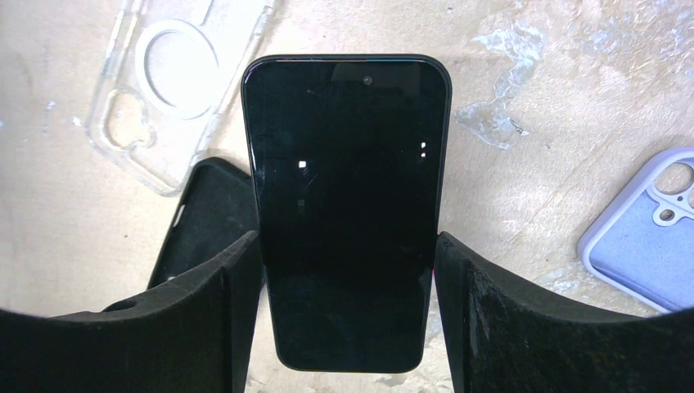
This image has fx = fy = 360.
In the depth comparison of the black phone @ [345, 114] and the lilac case, the closer one is the black phone.
The black phone @ [345, 114] measures 7 cm across.
